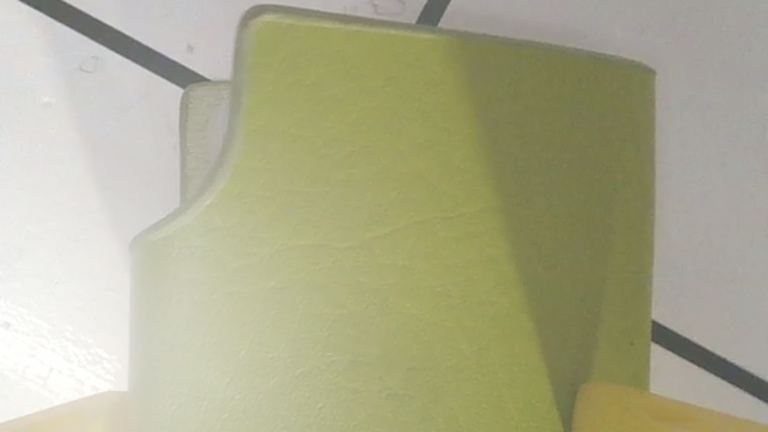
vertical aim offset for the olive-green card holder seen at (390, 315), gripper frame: up: 17 mm
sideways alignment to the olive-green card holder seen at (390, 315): right: 5 mm
